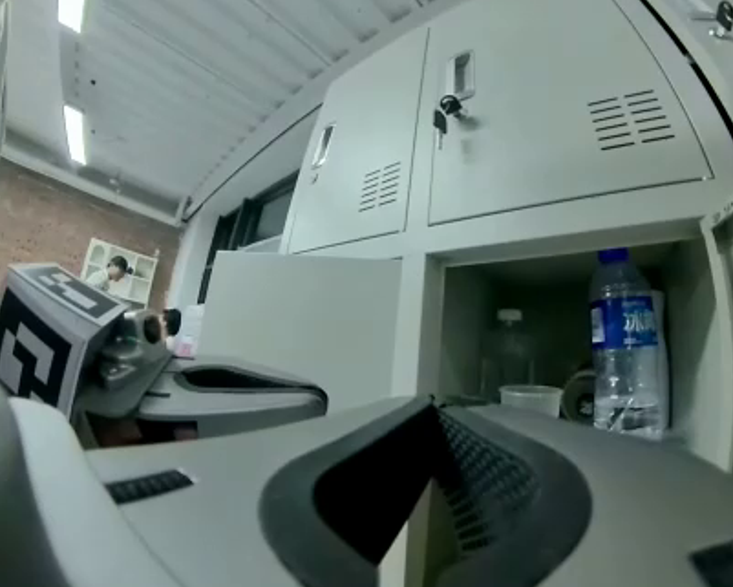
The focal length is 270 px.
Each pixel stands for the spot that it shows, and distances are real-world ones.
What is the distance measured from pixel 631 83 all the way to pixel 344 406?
42.6cm

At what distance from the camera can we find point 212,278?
0.359 metres

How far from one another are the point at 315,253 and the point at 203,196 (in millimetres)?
3767

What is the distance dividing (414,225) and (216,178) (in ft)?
11.380

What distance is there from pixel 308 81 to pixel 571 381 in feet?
7.243

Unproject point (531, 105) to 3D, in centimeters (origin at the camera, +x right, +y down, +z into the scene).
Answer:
(15.9, -19.1, 20.6)

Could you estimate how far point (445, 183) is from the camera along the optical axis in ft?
0.881

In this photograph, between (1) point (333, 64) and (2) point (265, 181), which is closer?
(1) point (333, 64)

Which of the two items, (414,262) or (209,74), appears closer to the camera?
(414,262)

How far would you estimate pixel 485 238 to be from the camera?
0.226 metres

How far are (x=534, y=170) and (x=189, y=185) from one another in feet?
14.319

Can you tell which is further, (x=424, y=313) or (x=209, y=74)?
(x=209, y=74)

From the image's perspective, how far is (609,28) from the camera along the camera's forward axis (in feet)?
0.459

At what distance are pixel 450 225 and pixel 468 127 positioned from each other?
0.403 ft

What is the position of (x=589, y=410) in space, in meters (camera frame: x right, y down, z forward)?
(0.289, 0.171, 0.286)

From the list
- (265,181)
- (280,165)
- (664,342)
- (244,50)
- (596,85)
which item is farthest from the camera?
(265,181)

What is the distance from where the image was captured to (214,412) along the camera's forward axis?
136mm

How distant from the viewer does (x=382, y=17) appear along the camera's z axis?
1094 millimetres

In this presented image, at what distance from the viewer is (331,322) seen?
0.302 metres

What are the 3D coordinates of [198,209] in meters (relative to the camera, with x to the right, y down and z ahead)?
(-2.448, -1.121, 3.715)

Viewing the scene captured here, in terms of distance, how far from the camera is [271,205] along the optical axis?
284.1 cm

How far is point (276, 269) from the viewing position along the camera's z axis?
33.1 cm

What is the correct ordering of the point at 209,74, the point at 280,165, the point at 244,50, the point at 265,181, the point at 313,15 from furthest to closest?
the point at 265,181 > the point at 280,165 > the point at 209,74 > the point at 244,50 > the point at 313,15
